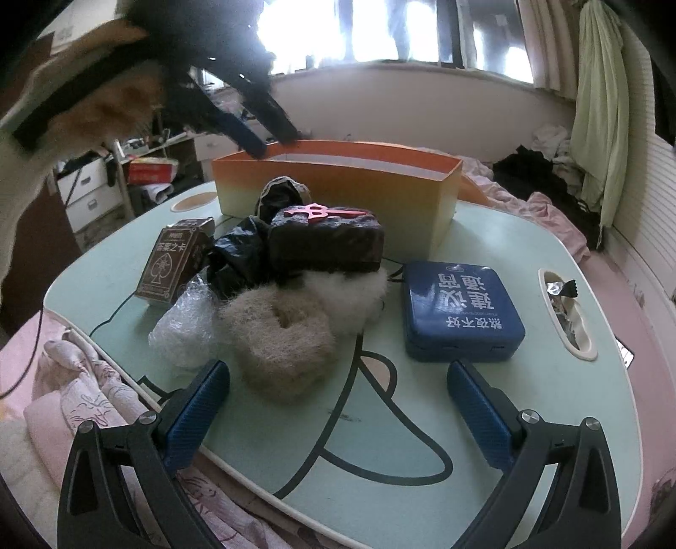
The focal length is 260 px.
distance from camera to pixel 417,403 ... 4.1 in.
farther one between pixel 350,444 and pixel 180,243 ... Pixel 180,243.
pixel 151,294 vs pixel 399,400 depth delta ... 1.2 in.
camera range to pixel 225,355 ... 5.0 in.
